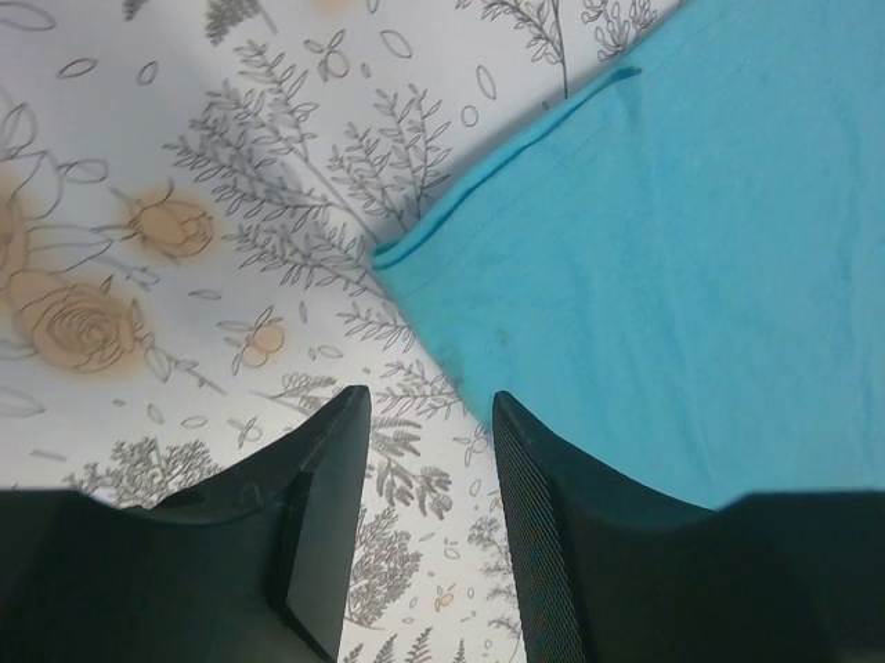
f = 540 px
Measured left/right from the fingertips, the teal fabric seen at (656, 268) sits 0.098 m right.
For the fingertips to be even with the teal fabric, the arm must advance 0.090 m.
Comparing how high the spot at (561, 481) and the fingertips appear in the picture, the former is lower.
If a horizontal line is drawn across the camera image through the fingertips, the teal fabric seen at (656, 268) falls above it.
